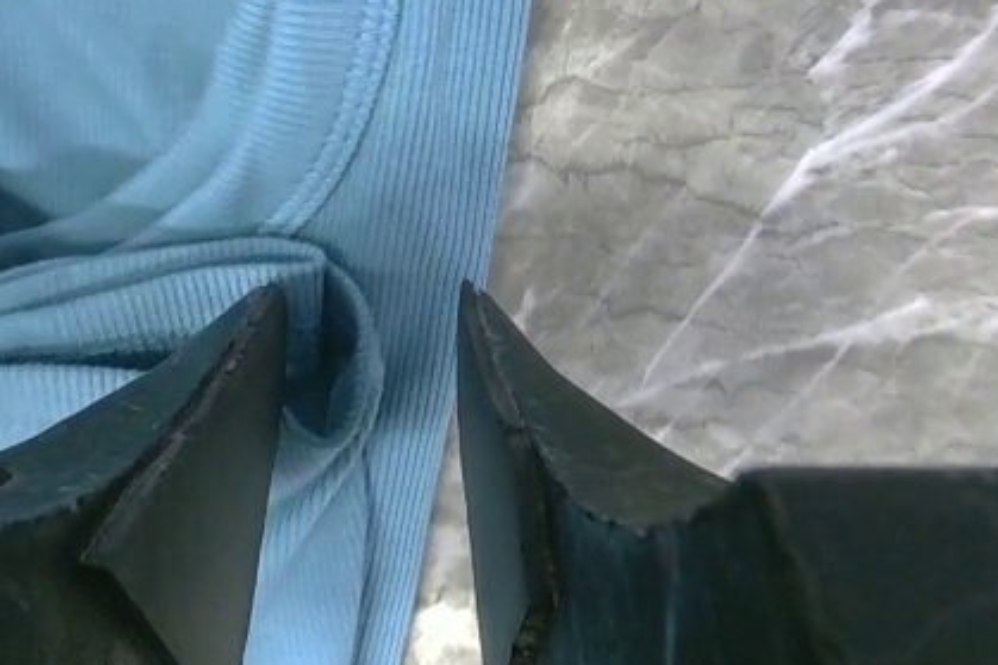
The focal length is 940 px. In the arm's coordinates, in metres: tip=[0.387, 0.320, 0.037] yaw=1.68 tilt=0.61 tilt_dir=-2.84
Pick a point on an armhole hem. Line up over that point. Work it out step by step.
Armhole hem: at (337, 346)
Going straight down, the gripper lands at: (378, 285)
Gap right in the image ≈ -0.007 m
Gap up in the image ≈ -0.012 m
Image right, in the arm's axes = (cos(yaw), sin(yaw)) = (cos(1.68), sin(1.68)) = (-0.109, 0.994)
Image up, in the arm's axes = (-sin(yaw), cos(yaw)) = (-0.994, -0.109)
Move = gap right × image right + gap up × image up = -0.007 × (-0.109, 0.994) + (-0.012) × (-0.994, -0.109) = (0.013, -0.006) m
New position = tip + move = (0.387, 0.320) + (0.013, -0.006) = (0.400, 0.314) m
Distance to move = √(0.013² + (-0.006)²) = 0.014 m
Lined up to begin with (within 0.02 m)? 0.014 < 0.02, so yes
